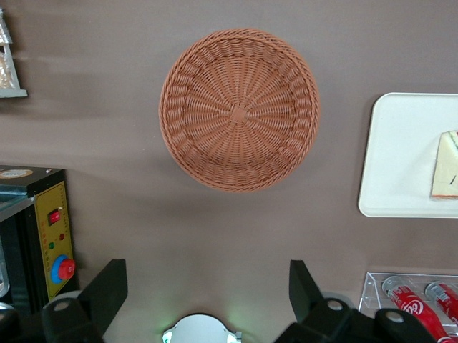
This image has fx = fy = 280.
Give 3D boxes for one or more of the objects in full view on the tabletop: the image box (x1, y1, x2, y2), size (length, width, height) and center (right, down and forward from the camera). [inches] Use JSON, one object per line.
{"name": "round wicker basket", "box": [159, 29, 320, 192], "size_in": [11.2, 11.0, 2.4], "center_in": [0.7, -4.2, 20.9]}

